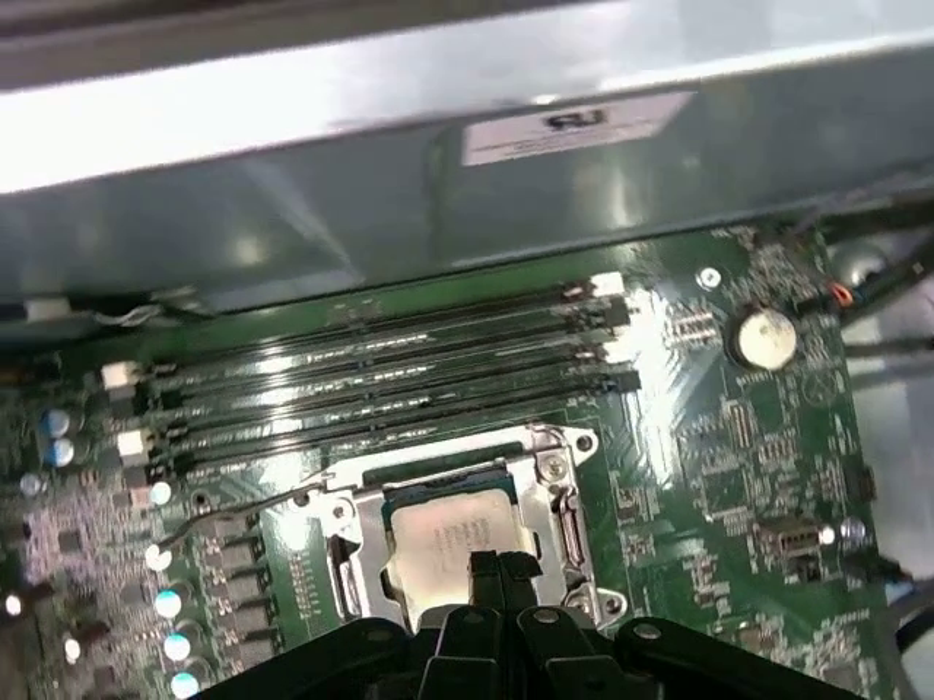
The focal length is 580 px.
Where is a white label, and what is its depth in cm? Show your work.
Pixel: (637, 117)
Edge pixels: (464, 145), (678, 111)
Apparent span = √((678 − 464)² + (145 − 111)²) = 217 px
True span ≈ 3.1 cm
Depth = focal length × true span ÷ apparent span = 580 × 3.1 ÷ 217 = 8.3 cm
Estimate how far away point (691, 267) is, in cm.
19.4
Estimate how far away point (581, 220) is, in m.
0.153
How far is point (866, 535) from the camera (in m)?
0.199
